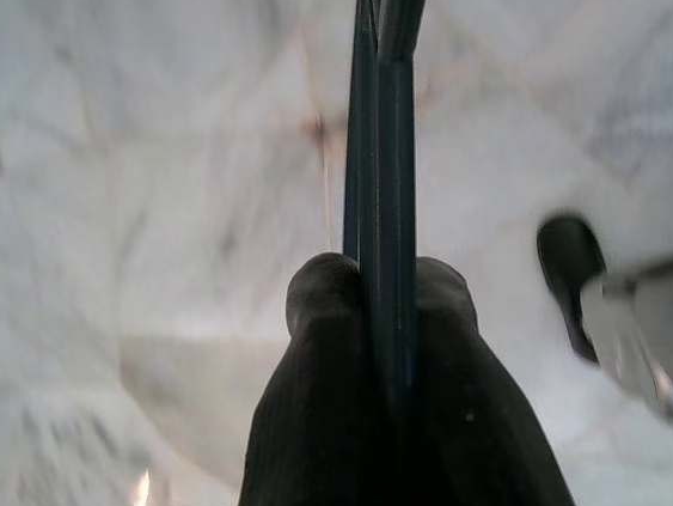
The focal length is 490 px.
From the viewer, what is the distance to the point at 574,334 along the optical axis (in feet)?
1.910

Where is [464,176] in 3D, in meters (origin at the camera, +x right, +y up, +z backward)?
(0.166, 0.098, -0.626)

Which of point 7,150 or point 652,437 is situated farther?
point 7,150

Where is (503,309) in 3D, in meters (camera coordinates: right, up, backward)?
(0.217, -0.073, -0.624)

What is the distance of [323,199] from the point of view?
0.679 meters

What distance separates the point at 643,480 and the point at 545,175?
15.68 inches

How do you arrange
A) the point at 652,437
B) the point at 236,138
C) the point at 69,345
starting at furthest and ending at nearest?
the point at 69,345, the point at 236,138, the point at 652,437

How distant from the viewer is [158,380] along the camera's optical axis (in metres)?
0.781

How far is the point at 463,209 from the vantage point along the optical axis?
629 mm

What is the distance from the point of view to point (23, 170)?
849mm

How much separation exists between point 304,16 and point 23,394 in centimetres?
79.2

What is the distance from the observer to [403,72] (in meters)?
0.073

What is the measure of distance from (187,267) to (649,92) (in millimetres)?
664

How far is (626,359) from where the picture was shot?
301mm

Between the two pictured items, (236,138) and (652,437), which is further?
(236,138)

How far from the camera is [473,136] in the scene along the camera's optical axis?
0.621 meters

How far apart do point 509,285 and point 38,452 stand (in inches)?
33.30

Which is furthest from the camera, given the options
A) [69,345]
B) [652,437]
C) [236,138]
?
[69,345]

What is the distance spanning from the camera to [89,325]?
32.10 inches

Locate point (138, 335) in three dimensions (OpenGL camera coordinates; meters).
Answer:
(-0.323, -0.135, -0.789)

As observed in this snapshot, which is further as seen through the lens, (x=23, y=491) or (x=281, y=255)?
(x=23, y=491)

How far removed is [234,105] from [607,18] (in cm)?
49.6

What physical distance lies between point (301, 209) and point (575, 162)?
0.359 metres
